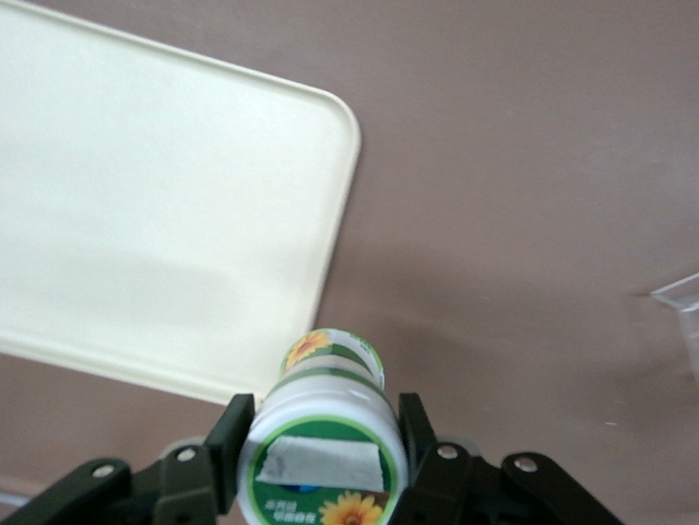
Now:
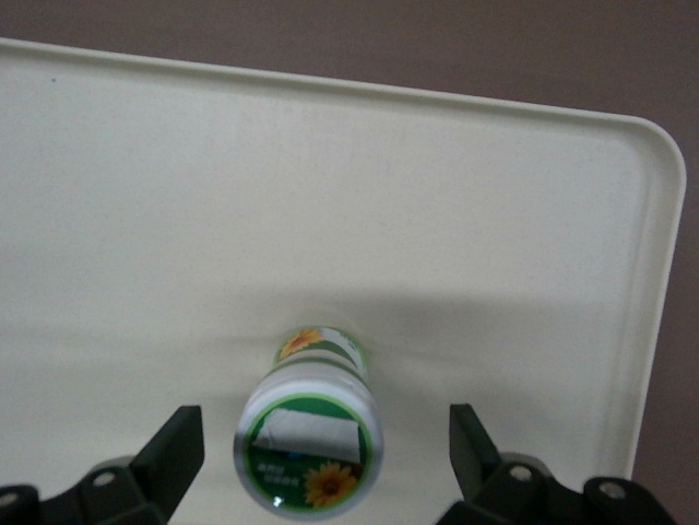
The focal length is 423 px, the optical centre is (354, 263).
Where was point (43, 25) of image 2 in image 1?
out of view
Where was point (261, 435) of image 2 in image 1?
moved
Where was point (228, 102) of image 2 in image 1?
[44, 32]
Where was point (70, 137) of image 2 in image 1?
out of view
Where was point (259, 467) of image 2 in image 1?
moved
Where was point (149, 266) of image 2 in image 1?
out of view
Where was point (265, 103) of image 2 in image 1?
[72, 38]
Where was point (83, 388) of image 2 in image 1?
out of view
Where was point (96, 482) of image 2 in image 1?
on the gripper
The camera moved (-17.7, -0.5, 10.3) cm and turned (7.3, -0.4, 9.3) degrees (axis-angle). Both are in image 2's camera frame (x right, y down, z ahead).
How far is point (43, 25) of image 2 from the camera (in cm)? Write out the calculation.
In image 1: out of view, so can't triangulate
Depth by eye ≈ 21.0 cm
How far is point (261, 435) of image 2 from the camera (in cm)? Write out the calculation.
In image 1: it moved, so can't triangulate
Depth by eye ≈ 14.6 cm
